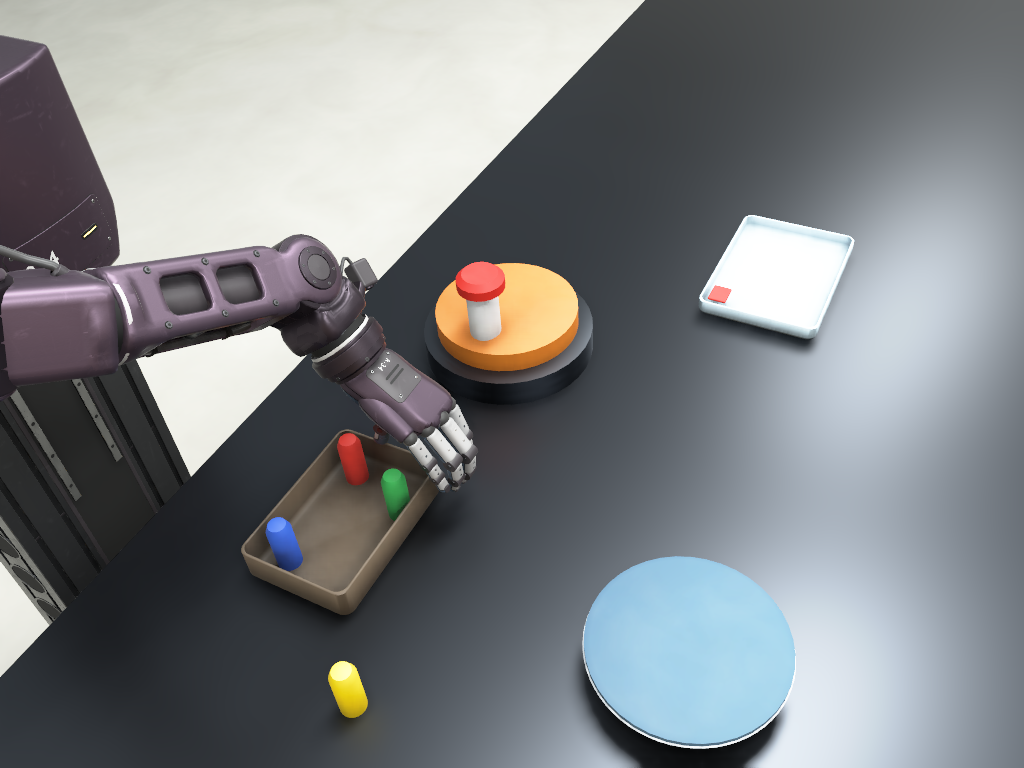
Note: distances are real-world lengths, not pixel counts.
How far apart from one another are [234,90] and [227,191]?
69.9 cm

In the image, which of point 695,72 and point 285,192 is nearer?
point 695,72

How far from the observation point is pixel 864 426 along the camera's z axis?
902 mm

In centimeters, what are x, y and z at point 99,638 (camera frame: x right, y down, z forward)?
(-34.7, 21.4, 78.7)

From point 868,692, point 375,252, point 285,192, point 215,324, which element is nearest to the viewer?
point 215,324

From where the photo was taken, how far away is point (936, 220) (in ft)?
3.712

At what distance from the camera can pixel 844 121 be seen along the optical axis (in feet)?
4.298

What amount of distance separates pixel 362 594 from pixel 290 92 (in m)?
2.968

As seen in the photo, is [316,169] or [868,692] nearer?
[868,692]

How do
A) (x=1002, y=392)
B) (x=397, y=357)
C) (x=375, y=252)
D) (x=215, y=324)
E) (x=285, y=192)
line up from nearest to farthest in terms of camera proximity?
(x=215, y=324), (x=397, y=357), (x=1002, y=392), (x=375, y=252), (x=285, y=192)

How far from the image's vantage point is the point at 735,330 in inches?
39.87

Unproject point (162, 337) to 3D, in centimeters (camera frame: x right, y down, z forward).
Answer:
(-23.4, -3.1, 62.8)

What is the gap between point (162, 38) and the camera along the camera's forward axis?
3818 millimetres

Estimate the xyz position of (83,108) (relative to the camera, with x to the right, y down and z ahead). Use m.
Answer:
(-1.563, -1.005, 3.416)

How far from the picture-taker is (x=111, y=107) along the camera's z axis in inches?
134.14

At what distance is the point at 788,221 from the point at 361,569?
0.692m

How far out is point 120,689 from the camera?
0.752 metres

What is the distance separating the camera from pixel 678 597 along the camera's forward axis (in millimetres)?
736

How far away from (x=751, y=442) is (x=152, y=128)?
116.47 inches

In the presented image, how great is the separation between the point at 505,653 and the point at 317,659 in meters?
0.153

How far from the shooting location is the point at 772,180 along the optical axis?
121.6 cm

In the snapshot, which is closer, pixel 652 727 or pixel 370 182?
pixel 652 727

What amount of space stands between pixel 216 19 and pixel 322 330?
3675 millimetres
